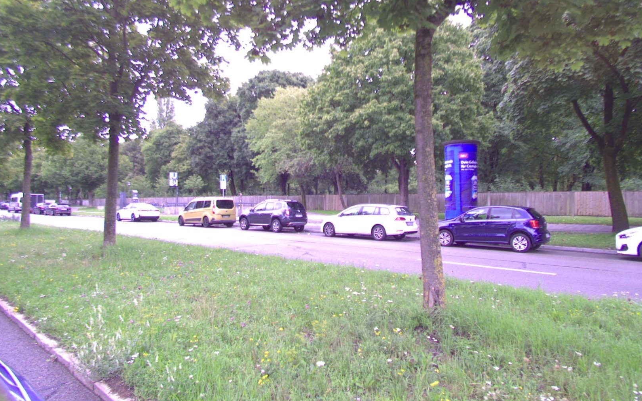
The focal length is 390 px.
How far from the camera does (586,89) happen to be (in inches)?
502

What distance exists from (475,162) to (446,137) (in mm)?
4694

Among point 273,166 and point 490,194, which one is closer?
point 490,194

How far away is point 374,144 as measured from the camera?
75.1 ft

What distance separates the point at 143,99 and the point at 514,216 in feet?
38.0

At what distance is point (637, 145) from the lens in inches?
706

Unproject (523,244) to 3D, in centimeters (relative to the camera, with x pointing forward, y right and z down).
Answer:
(1208, 627, 134)

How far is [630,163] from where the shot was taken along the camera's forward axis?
1896 cm

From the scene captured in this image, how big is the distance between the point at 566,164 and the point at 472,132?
15430 mm

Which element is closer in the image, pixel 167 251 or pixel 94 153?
pixel 167 251

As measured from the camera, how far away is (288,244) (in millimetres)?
13909

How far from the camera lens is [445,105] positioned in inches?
825

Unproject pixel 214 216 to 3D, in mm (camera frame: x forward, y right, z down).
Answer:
(23617, -6282, 890)

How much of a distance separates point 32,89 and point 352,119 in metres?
15.5

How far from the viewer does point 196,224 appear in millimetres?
24540

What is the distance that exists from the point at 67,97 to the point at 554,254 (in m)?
14.1

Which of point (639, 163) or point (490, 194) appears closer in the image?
point (639, 163)

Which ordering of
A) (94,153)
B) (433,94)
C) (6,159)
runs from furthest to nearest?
(94,153), (6,159), (433,94)

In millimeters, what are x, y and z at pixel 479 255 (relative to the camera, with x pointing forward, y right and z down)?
(11085, 4481, 1515)

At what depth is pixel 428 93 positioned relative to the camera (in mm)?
3797

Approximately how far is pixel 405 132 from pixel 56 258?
16953mm

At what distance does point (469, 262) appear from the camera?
9.61 metres

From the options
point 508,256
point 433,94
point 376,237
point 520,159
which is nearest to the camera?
point 433,94
